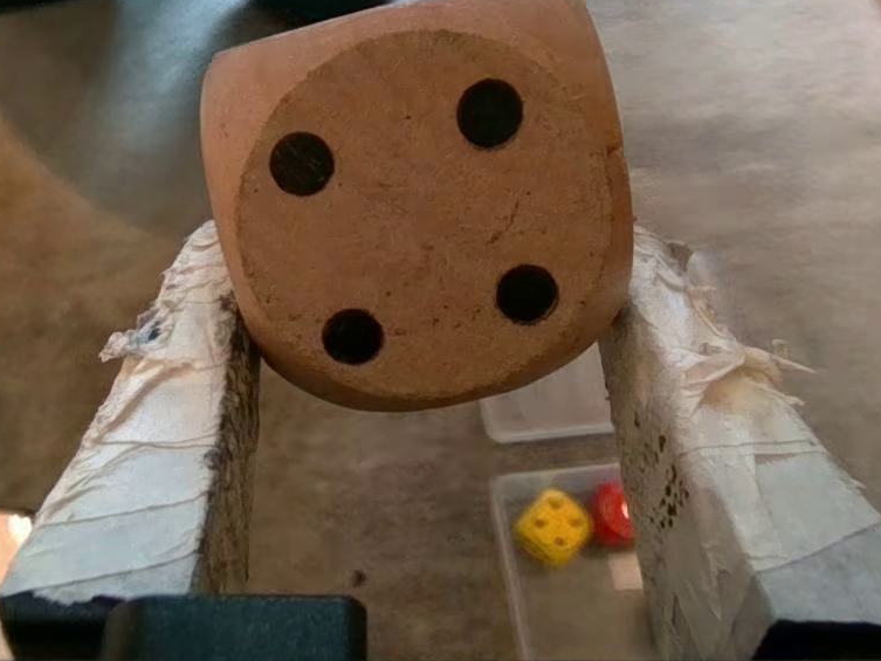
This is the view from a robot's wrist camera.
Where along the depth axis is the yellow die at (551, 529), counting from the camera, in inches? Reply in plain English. The camera sees the yellow die at (551, 529) at a depth of 26.7 inches.
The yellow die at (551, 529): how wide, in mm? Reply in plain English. The true width of the yellow die at (551, 529) is 55 millimeters.
